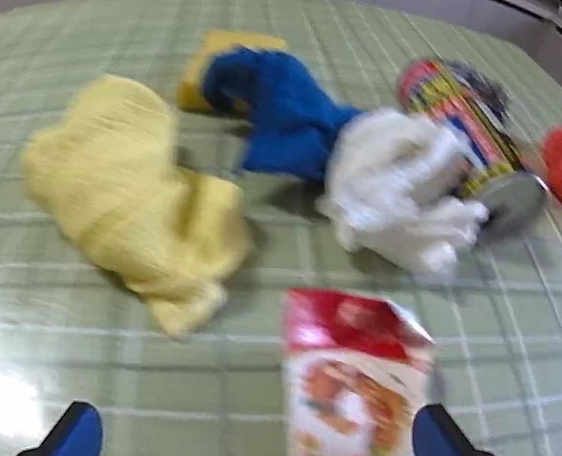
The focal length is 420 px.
closest to cam between pixel (x=117, y=424) and pixel (x=541, y=394)? Answer in a sentence. From the camera's viewpoint, the closer of pixel (x=117, y=424) and pixel (x=541, y=394) is pixel (x=117, y=424).
Give me the range from the camera to pixel (x=541, y=127). Answer in a sentence. The estimated depth of pixel (x=541, y=127) from the camera is 34.0 cm.
i need the depth for pixel (x=489, y=336)
Answer in a sentence. The camera sees pixel (x=489, y=336) at a depth of 17.1 cm.
Please tell me the depth of pixel (x=481, y=17) as seen from the camera. Answer in a sentence. From the lens, pixel (x=481, y=17) is about 148.5 cm away.
Which object, pixel (x=432, y=448) or pixel (x=37, y=145), has more distance to the camera? Answer in a sentence. Checking pixel (x=432, y=448) against pixel (x=37, y=145), the farther from the camera turns out to be pixel (x=37, y=145).
